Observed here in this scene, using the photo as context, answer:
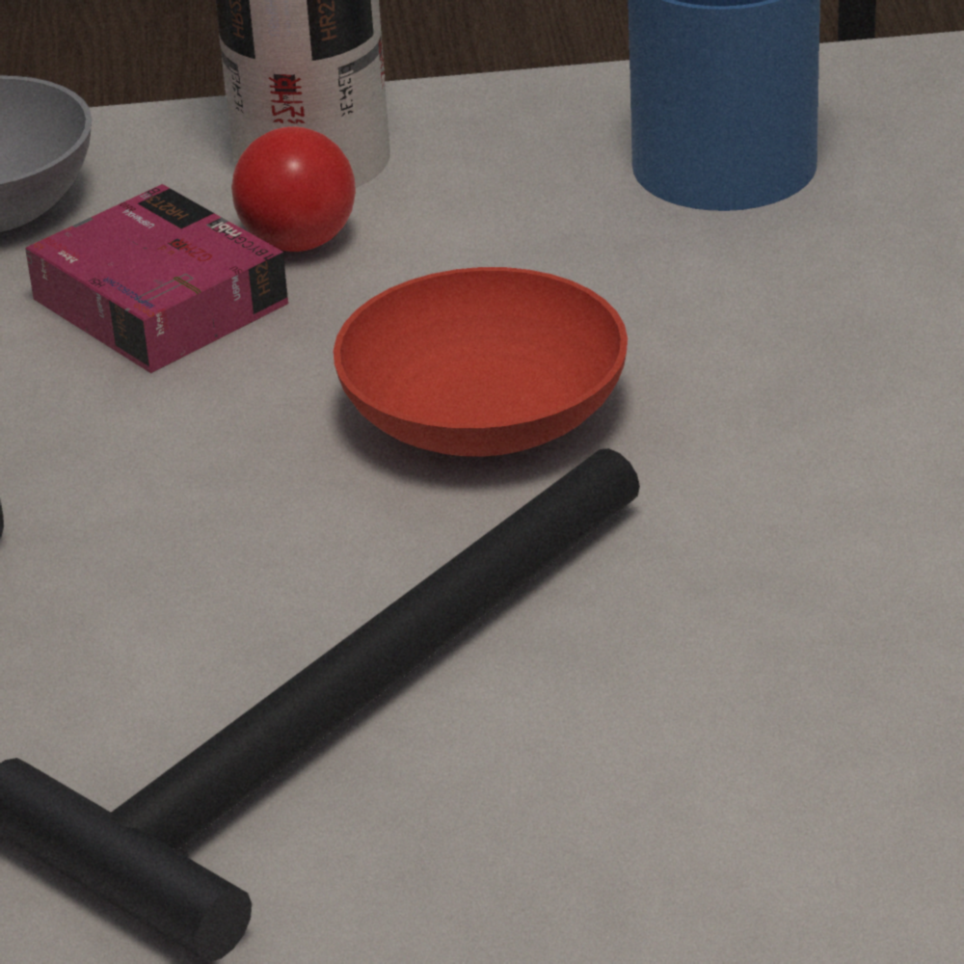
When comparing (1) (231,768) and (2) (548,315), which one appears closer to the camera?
(1) (231,768)

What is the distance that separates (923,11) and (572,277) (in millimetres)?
1771

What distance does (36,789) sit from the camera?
40.90 inches

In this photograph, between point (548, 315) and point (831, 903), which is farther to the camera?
point (548, 315)

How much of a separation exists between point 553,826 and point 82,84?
6.733 ft

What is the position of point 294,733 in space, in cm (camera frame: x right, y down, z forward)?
(-6.7, 9.0, 106.8)

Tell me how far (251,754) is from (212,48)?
206.2cm

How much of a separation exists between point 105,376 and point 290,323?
0.087 metres

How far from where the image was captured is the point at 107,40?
306.3 cm

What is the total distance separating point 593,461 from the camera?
1.184 meters

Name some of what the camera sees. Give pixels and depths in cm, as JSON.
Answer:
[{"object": "hammer", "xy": [288, 727], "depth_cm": 106.7}, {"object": "ball", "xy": [293, 188], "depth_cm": 133.8}]

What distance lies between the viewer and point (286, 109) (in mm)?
1389

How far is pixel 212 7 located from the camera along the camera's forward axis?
10.214ft

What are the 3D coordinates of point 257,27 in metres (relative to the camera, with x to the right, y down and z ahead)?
(-0.103, -0.208, 1.367)

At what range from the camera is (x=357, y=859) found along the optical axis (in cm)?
104.0

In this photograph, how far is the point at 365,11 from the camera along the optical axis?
1380mm

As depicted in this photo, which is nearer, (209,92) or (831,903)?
(831,903)

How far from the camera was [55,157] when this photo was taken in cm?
143.2
